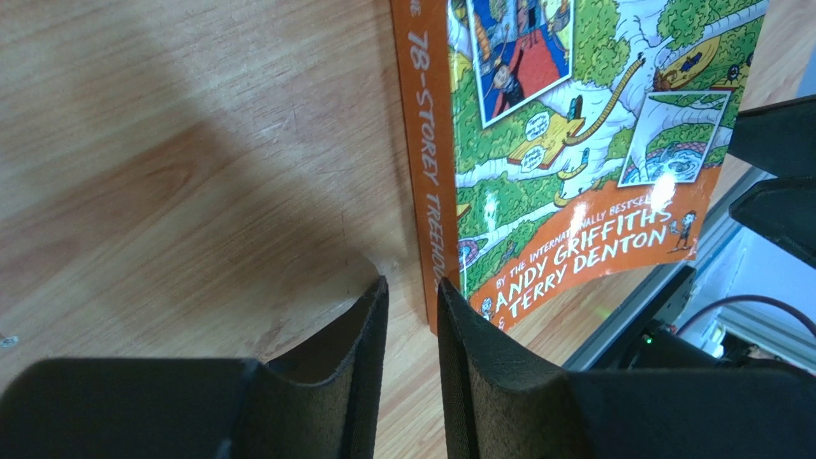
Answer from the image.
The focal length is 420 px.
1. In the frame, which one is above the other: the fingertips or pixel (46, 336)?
the fingertips
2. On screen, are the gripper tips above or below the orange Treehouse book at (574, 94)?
below
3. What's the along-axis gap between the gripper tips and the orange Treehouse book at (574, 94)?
3.6cm
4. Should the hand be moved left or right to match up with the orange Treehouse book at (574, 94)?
right
